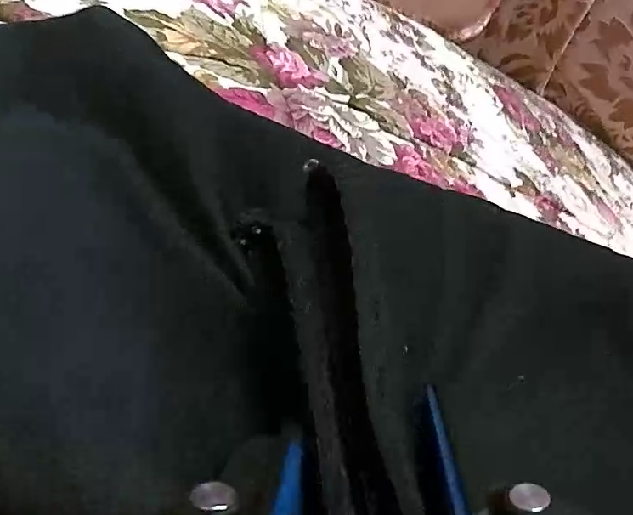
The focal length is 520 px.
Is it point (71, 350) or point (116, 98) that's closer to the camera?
point (71, 350)
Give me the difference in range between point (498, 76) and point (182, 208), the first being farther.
roughly 37.1 centimetres
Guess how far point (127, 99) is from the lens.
roughly 14.7 centimetres
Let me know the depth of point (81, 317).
roughly 11.4 centimetres
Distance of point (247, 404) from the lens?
roughly 12.2 centimetres
